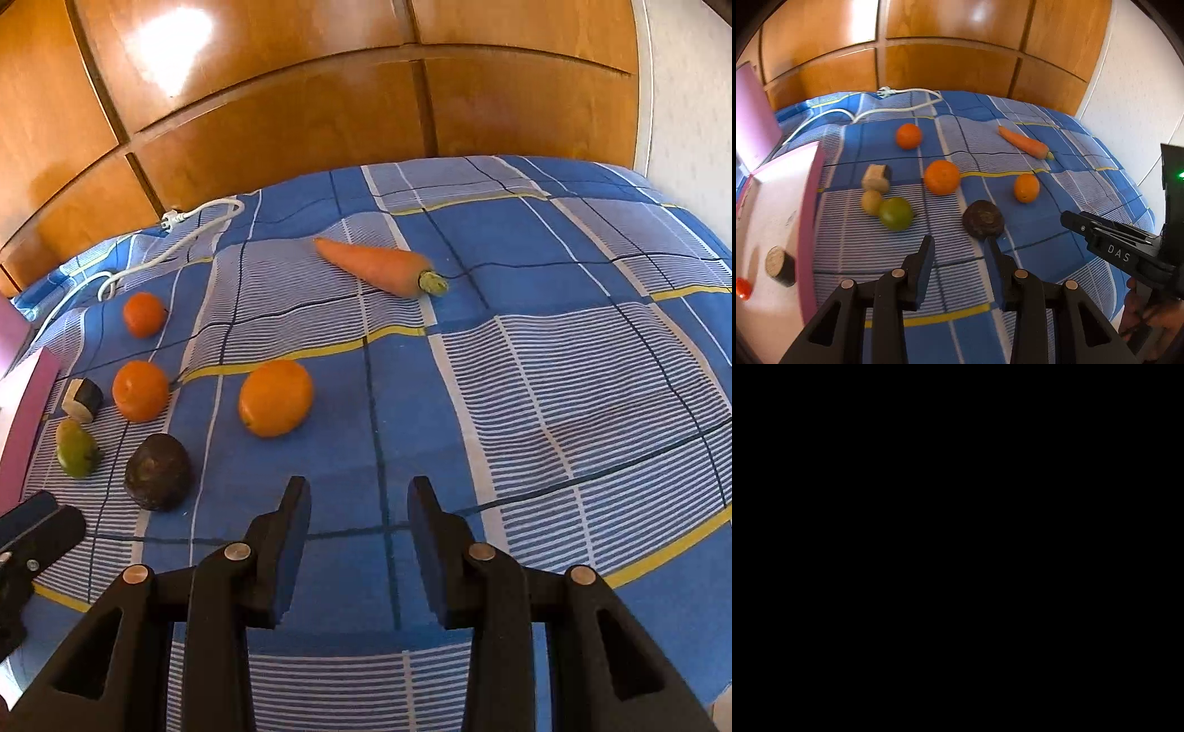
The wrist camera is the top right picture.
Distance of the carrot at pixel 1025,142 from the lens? 27.7 cm or so.
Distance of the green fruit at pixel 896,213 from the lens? 14.8 cm or so.
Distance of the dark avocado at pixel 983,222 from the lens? 16.0 cm or so.
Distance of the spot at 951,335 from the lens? 10.6 cm or so.
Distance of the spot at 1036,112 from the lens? 42.4 cm or so.
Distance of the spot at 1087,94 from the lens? 48.2 cm or so.
